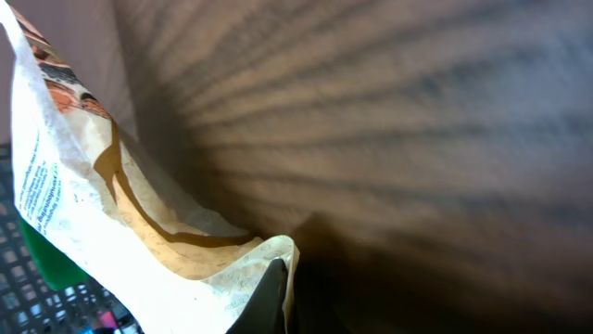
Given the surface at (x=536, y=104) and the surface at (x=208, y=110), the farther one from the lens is the surface at (x=208, y=110).
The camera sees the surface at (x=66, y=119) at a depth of 119 mm.
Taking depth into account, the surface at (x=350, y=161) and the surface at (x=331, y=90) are 15 mm apart.
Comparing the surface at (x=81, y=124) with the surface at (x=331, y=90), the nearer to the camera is the surface at (x=331, y=90).
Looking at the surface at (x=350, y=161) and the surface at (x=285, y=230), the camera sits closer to the surface at (x=350, y=161).
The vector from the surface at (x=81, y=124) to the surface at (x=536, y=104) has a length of 145 mm.
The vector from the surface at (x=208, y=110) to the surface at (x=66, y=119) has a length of 63 mm.
